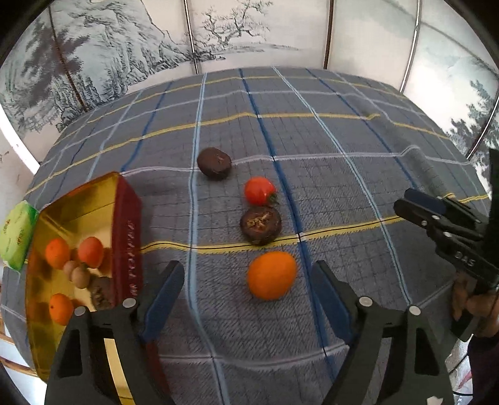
<question>If the photo were read like a map with north at the top, which of the red tomato at (260, 192) or the orange at (271, 276) would be further south?</question>
<answer>The orange.</answer>
<question>If the photo were flipped upside down, which of the orange at (271, 276) or the red tomato at (260, 192) would end up nearer the bottom edge?</question>
<answer>The red tomato.</answer>
